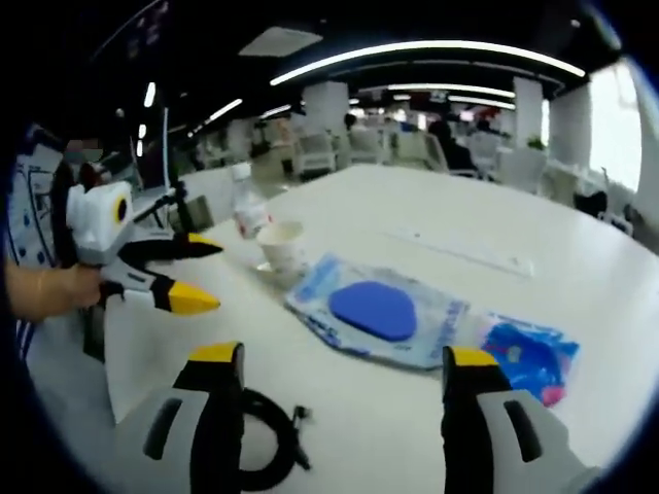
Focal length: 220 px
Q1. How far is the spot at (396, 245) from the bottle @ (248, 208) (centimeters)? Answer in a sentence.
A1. The Euclidean distance from the spot at (396, 245) to the bottle @ (248, 208) measures 25.5cm.

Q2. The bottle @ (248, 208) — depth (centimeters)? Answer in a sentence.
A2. Seen from the camera, the bottle @ (248, 208) lies at a depth of 30.1cm.

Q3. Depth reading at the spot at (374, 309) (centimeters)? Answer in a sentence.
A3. The spot at (374, 309) is at a depth of 24.6cm.

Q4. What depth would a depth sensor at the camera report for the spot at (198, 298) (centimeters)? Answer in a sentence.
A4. In this image, the depth of the spot at (198, 298) is roughly 16.1cm.

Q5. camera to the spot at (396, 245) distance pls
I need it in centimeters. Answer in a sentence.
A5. The scene depth at the spot at (396, 245) is 37.8cm.

